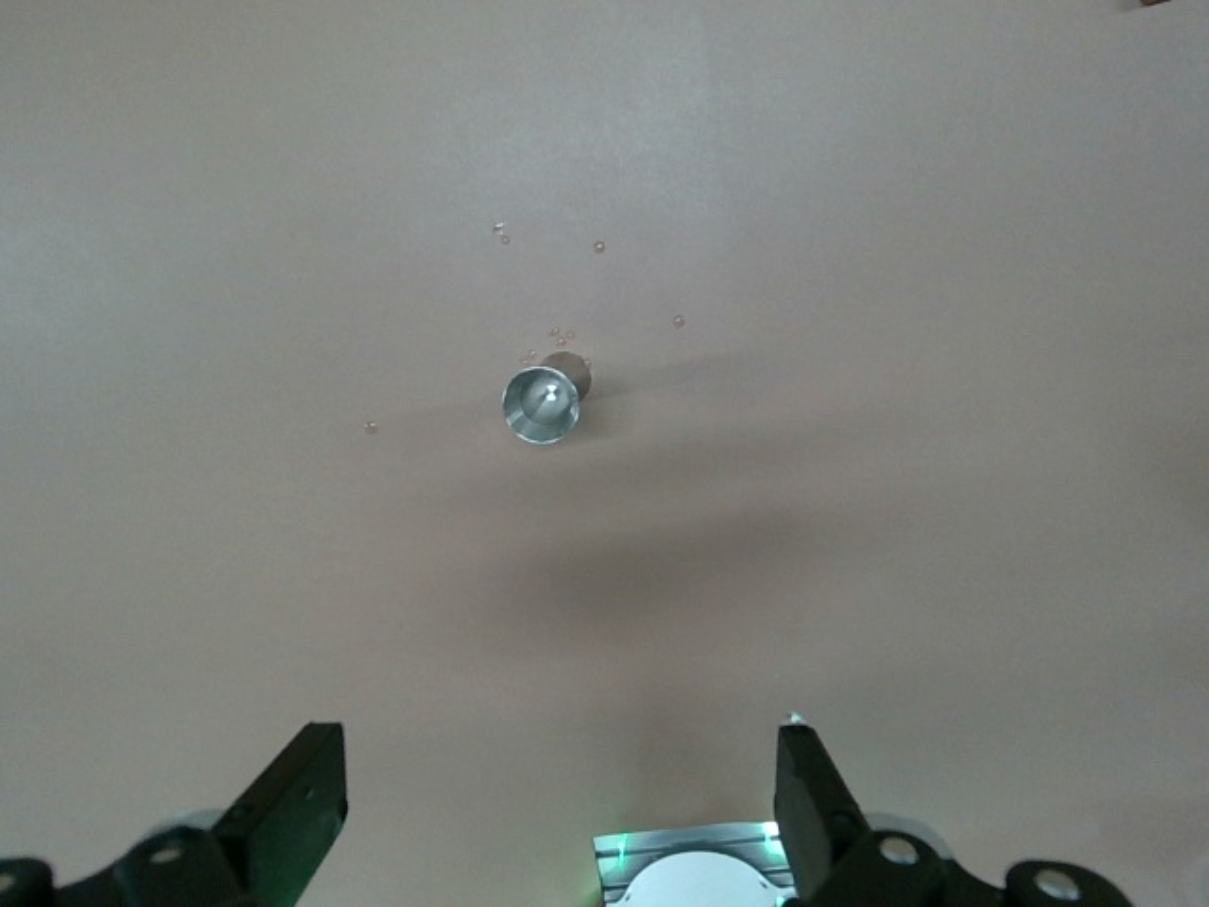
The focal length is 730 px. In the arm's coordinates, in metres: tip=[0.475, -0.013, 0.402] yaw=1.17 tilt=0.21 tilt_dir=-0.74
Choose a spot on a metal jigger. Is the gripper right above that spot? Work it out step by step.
Metal jigger: pixel (543, 395)
Going straight down, the gripper lands at: (635, 389)
Error right in the picture ~ -0.052 m
Error up in the picture ~ 0.017 m
Picture right, in the arm's axes = (cos(yaw), sin(yaw)) = (cos(1.17), sin(1.17)) = (0.390, 0.921)
Picture up, in the arm's axes = (-sin(yaw), cos(yaw)) = (-0.921, 0.390)
Move = error right * picture right + error up * picture up = -0.052 * (0.390, 0.921) + 0.017 * (-0.921, 0.390) = (-0.036, -0.041) m
New position = tip + move = (0.475, -0.013) + (-0.036, -0.041) = (0.439, -0.054) m
Length of the move = sqrt((-0.036)**2 + (-0.041)**2) = 0.055 m
Lined up (within 0.02 m)? 0.055 >= 0.02, so no
